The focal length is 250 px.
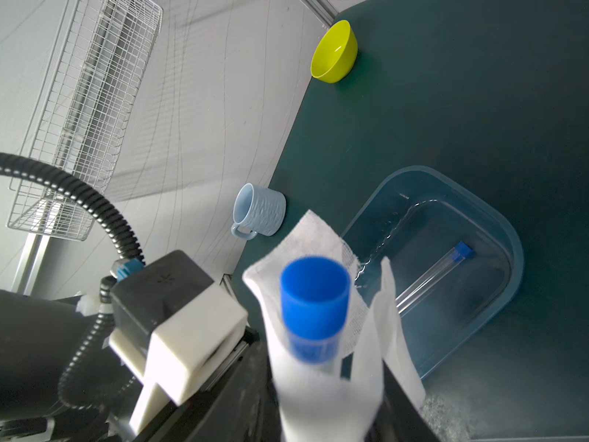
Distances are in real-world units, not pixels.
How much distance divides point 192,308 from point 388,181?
0.824 ft

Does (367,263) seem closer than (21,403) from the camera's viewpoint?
No

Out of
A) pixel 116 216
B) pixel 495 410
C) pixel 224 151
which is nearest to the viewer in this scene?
pixel 116 216

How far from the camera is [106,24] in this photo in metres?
0.443

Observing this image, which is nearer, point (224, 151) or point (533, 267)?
point (533, 267)

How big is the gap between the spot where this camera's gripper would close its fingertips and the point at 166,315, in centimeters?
5.6

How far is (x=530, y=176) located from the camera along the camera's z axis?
0.773 feet

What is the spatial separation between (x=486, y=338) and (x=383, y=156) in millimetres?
260

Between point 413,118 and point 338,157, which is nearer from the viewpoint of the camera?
point 413,118

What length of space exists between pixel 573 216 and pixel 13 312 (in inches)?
15.30

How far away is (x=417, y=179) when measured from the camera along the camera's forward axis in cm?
28.5

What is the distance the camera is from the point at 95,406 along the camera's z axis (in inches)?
5.86

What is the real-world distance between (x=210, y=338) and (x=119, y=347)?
47 millimetres

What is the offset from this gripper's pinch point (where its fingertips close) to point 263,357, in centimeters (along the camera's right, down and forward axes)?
(-1.5, -0.8, -1.5)

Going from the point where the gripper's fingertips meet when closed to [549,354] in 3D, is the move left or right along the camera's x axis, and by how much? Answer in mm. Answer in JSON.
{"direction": "right", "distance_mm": 206}

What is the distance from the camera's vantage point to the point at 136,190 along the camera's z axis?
22.24 inches

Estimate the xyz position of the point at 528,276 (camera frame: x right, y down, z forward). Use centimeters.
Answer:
(21.7, 4.8, 21.9)

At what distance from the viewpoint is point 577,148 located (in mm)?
214

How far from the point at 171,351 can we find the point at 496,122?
364 millimetres

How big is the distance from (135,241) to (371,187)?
33.8 cm

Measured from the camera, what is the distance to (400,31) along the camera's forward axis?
434mm

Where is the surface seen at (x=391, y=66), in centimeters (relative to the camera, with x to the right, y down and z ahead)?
(17.3, -25.6, 42.9)

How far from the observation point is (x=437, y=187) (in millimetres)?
275

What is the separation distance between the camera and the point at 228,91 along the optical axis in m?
0.582

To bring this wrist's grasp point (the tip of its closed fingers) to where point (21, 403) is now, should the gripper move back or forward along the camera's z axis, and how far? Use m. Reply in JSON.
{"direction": "forward", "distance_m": 0.040}

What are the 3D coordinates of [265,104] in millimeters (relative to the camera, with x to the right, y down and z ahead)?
(-71, -277, 629)

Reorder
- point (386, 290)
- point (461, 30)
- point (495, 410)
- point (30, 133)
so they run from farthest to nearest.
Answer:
point (30, 133), point (461, 30), point (495, 410), point (386, 290)
